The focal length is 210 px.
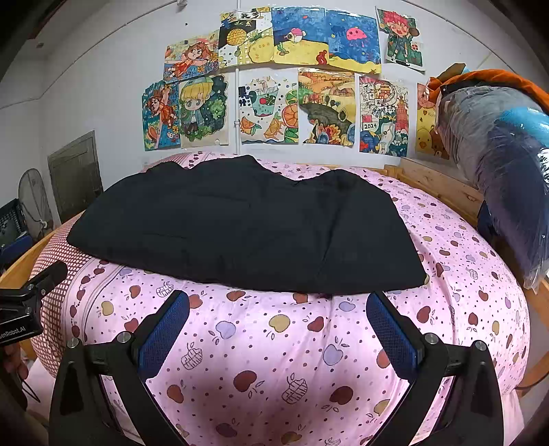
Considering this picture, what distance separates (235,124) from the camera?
85.7 cm

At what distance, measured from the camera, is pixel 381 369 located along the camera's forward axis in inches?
5.19

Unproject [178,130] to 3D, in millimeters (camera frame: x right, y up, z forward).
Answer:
(-483, 491, 873)

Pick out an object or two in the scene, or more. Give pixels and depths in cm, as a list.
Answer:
- quilt (309,360): 14.9 cm

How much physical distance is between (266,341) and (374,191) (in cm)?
25.7

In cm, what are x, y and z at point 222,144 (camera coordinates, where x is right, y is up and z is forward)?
(-25.5, 40.0, 90.5)

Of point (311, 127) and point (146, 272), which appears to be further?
point (311, 127)

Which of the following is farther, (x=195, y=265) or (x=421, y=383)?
(x=195, y=265)

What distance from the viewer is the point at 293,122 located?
2.754 ft

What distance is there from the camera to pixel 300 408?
0.120m

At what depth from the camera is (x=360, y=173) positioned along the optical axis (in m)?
0.658

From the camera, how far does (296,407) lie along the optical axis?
4.79 inches

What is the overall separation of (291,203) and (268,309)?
13.6 cm

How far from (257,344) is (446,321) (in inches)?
7.47

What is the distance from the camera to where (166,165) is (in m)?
0.414

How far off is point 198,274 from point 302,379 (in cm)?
15.1

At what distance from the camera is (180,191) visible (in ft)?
0.828

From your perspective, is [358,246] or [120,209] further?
[120,209]
